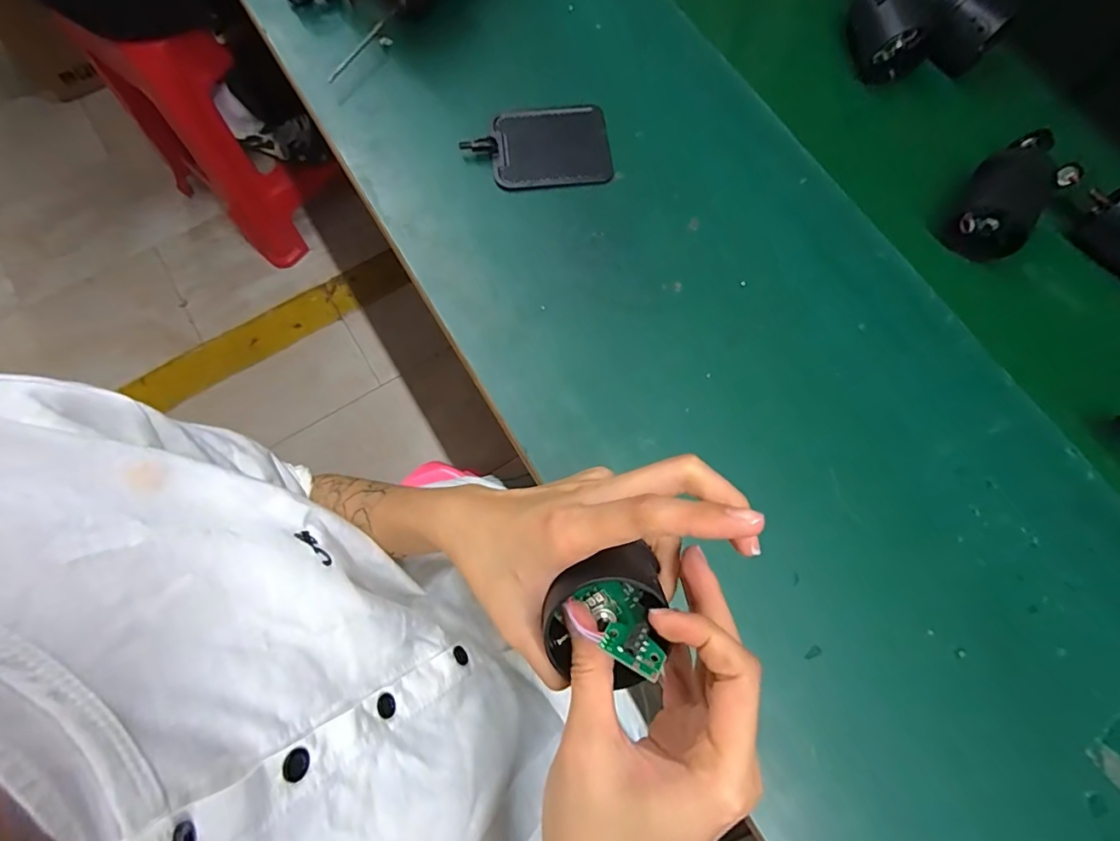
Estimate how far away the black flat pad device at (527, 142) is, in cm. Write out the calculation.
Opposite edges: (460, 150), (608, 139)
True size ≈ 12.3 cm
Size in the image = √((608 − 460)² + (150 − 139)²) = 148 px
Focal length ≈ 520 px
Distance from the camera = focal length × true size ÷ size in the image = 520 × 12.3 ÷ 148 = 43.2 cm
